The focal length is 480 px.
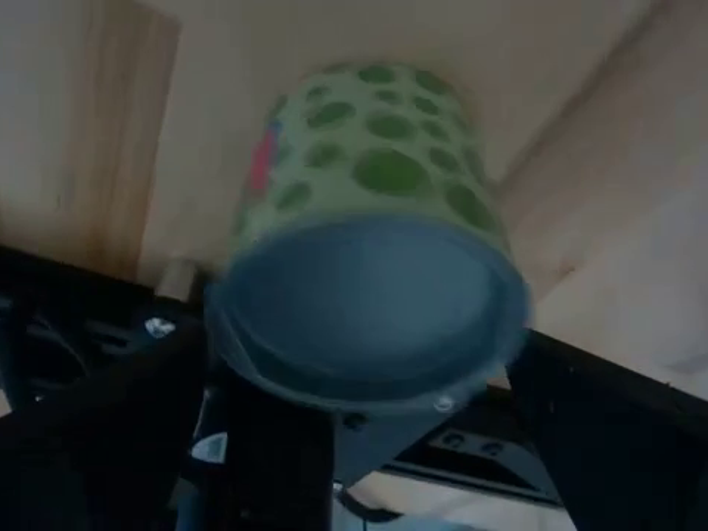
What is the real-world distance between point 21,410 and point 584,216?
14.8cm

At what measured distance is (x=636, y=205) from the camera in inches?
5.72

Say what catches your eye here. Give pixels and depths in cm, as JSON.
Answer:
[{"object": "green-dotted can", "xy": [368, 192], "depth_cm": 7.8}]

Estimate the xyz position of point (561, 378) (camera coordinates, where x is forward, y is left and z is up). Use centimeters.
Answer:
(9.1, -3.8, -2.1)

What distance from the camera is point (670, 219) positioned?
0.15m

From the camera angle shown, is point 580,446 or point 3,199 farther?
point 3,199

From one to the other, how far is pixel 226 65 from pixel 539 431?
0.11m

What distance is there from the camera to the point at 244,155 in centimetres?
13.3

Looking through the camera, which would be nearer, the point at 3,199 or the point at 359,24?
the point at 359,24

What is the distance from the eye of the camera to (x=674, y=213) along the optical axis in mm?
147

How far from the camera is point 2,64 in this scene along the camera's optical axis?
11.3 cm

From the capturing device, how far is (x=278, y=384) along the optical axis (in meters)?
0.11

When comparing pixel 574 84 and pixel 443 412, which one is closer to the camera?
pixel 574 84

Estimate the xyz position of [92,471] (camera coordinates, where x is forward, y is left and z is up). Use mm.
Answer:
(59, 34, -26)

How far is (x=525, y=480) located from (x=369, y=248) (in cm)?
21.3

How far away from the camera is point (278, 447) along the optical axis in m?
0.16

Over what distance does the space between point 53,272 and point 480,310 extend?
14.6 centimetres

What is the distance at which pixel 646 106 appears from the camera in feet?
0.40
